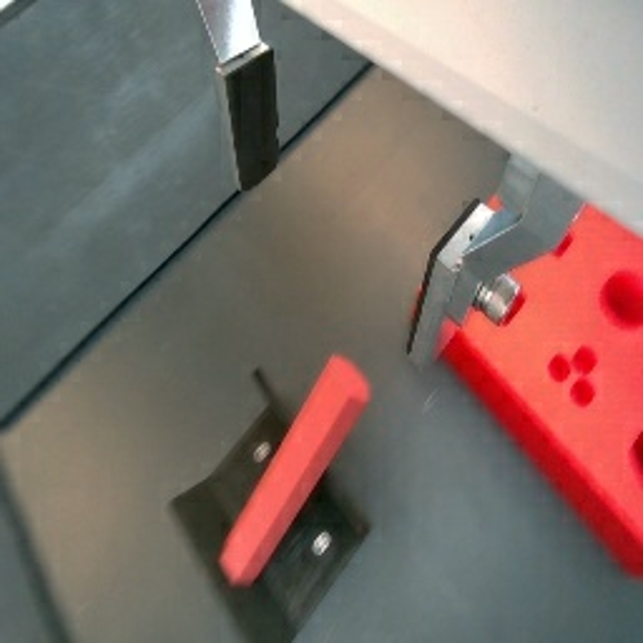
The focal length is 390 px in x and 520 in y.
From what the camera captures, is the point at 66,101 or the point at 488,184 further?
the point at 488,184

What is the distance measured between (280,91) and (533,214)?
1.326 feet

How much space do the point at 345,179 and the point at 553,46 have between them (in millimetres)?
384

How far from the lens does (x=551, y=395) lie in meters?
0.298

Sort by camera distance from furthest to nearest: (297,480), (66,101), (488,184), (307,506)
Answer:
(488,184) → (66,101) → (307,506) → (297,480)

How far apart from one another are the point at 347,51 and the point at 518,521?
415 millimetres

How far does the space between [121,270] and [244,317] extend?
0.434 feet

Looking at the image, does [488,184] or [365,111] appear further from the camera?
[365,111]

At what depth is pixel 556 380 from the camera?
310 millimetres

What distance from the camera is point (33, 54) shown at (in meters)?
0.349

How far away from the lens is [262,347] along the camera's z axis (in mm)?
383

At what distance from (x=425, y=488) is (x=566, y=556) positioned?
113 millimetres

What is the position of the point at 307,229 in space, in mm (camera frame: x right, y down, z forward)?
(-7, -74, 420)

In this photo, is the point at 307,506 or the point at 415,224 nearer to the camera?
the point at 307,506

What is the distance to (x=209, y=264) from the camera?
0.416m

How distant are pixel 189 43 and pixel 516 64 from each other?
16.18 inches

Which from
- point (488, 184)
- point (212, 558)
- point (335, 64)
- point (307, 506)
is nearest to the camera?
point (212, 558)

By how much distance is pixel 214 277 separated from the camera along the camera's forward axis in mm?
411

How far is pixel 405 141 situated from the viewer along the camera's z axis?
446mm

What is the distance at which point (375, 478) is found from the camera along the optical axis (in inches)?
13.29

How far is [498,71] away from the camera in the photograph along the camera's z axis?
0.068 m

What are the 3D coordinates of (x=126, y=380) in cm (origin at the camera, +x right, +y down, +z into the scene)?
(-18.4, 4.4, 38.3)

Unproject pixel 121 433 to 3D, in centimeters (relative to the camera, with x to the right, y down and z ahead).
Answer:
(-18.1, 7.9, 36.7)
